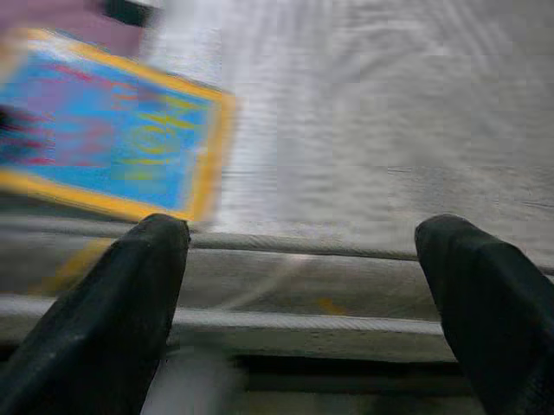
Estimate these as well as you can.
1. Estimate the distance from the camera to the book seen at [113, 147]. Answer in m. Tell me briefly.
It's 0.262 m away.
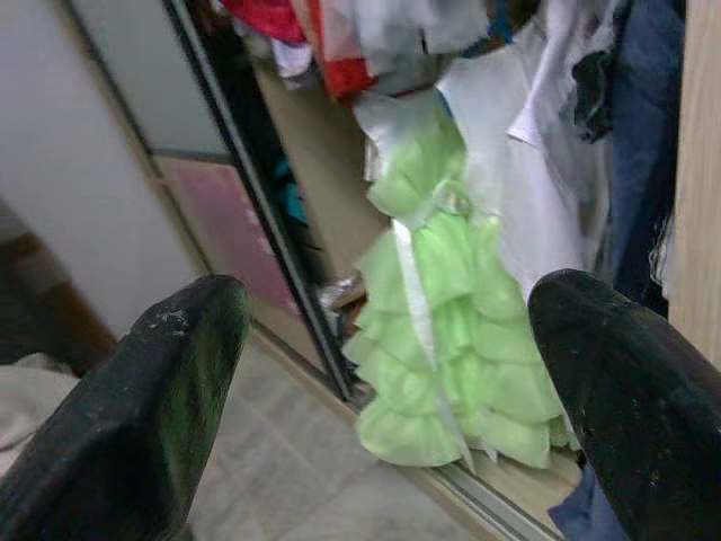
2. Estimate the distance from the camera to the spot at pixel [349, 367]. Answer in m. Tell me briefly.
It's 1.090 m away.
